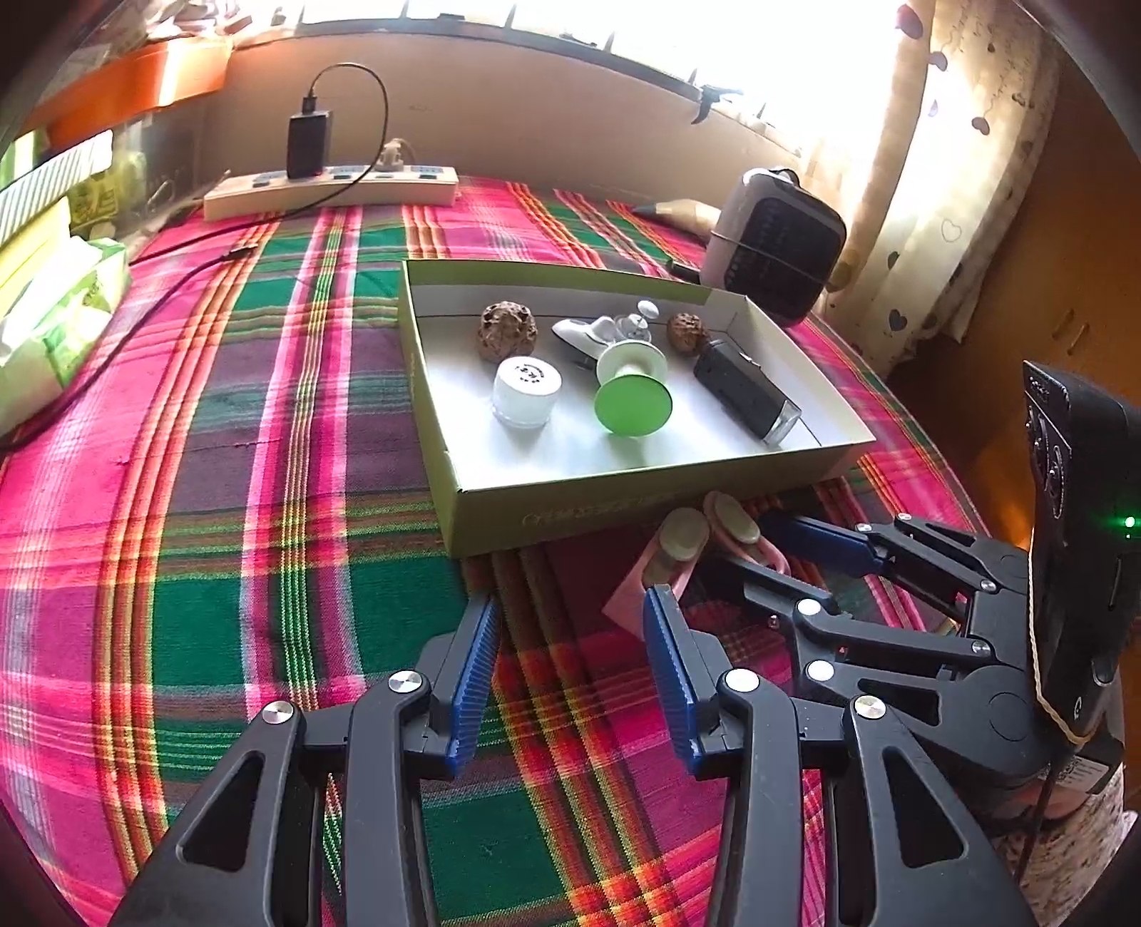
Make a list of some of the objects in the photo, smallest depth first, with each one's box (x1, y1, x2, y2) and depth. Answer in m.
- silver metal object: [854, 695, 886, 720], 0.062 m
- silver metal object: [261, 700, 295, 724], 0.062 m
- silver metal object: [725, 668, 759, 692], 0.076 m
- silver metal object: [388, 670, 423, 694], 0.077 m
- silver metal object: [806, 660, 834, 682], 0.091 m
- green cardboard box: [398, 260, 874, 557], 0.113 m
- white round container: [491, 357, 562, 429], 0.169 m
- white power strip: [204, 165, 459, 221], 0.258 m
- black and gray speaker: [700, 168, 846, 327], 0.296 m

